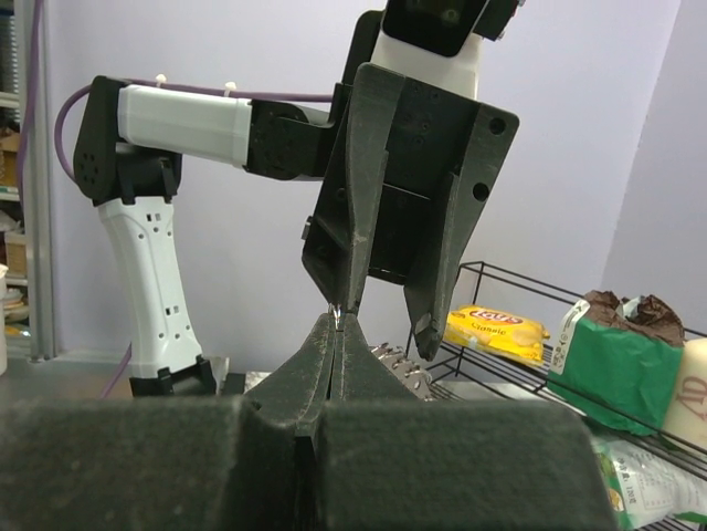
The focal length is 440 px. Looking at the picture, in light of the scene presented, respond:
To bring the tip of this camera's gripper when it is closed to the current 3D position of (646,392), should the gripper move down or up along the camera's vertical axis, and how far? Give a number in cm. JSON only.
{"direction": "down", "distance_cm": 12.6}

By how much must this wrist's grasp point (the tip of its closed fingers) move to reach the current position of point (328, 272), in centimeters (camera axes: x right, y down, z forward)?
(-0.7, -1.7, 6.1)

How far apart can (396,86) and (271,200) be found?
57.8 centimetres

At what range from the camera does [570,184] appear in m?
0.84

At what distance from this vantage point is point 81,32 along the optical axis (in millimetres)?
635

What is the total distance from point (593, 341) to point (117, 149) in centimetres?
57.3

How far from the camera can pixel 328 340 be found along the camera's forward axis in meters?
0.12

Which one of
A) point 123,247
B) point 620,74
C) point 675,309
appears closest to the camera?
point 123,247

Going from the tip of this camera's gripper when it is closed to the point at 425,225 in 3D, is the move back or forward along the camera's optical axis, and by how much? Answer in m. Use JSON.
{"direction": "forward", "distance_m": 0.075}

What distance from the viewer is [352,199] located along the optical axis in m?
0.18

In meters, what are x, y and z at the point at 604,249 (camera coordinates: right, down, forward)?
(0.513, -0.038, 0.888)

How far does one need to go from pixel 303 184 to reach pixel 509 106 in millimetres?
396

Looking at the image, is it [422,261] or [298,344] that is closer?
[422,261]

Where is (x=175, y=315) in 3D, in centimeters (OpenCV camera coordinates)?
(-20.4, 5.4, 48.6)

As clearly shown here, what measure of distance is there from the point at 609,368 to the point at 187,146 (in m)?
0.53

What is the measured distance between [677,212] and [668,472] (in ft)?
1.52

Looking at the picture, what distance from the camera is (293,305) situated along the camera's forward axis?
80.4 cm

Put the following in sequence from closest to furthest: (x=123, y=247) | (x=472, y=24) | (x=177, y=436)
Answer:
(x=177, y=436) → (x=472, y=24) → (x=123, y=247)

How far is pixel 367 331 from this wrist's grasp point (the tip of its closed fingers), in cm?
70.2

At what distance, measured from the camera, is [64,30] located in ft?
2.07

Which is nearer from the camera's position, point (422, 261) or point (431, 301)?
point (431, 301)

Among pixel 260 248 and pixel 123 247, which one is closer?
pixel 123 247

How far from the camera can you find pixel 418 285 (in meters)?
0.20

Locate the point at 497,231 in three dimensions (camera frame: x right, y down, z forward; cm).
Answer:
(27.2, -6.9, 83.5)

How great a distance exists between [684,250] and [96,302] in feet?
3.33

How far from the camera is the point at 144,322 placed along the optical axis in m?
0.47

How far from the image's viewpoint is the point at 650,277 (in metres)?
0.79
